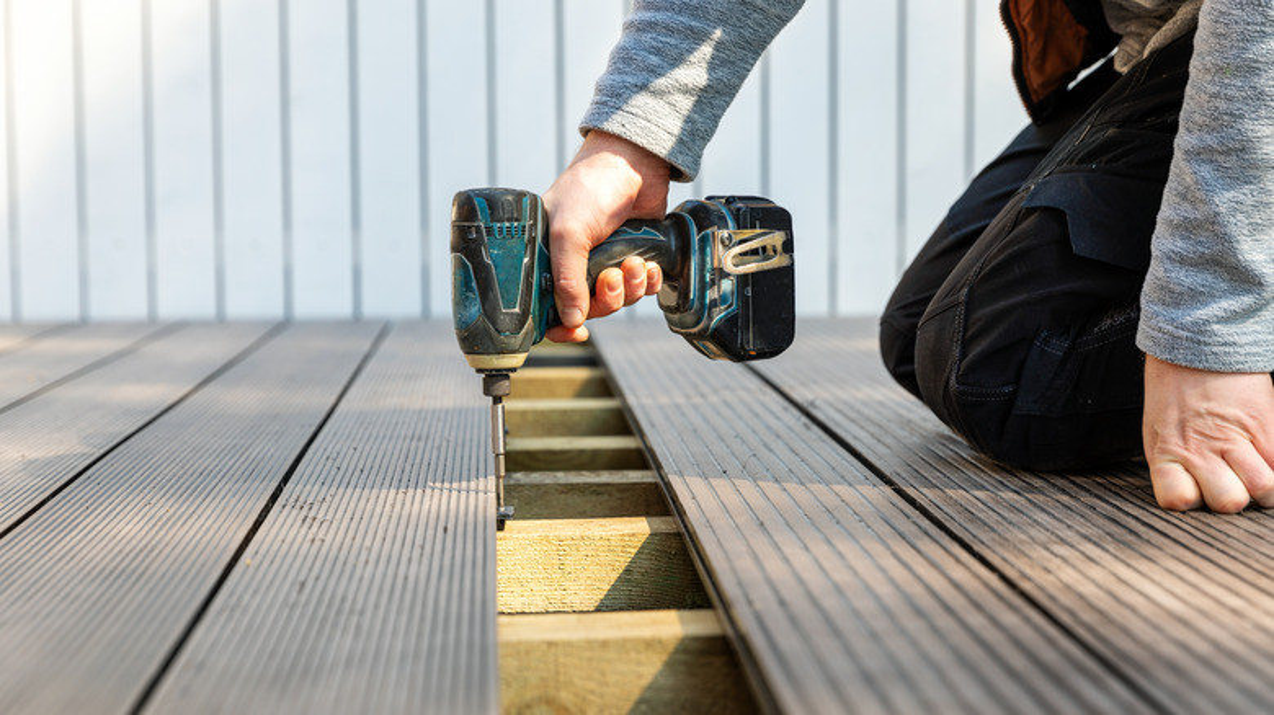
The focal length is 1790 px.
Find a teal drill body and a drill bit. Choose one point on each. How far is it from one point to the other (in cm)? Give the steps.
Teal drill body: pixel (686, 250), depth ≈ 124.4 cm
Drill bit: pixel (498, 439), depth ≈ 116.1 cm
Offset across the image ≈ 17.8 cm
Depth offset = 124.4 − 116.1 = 8.3 cm
Distance = √(offset across the image² + depth offset²) = √(17.8² + 8.3²) = 19.6 cm
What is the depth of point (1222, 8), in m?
1.05
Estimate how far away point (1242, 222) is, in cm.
105.7
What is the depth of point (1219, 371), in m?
1.08
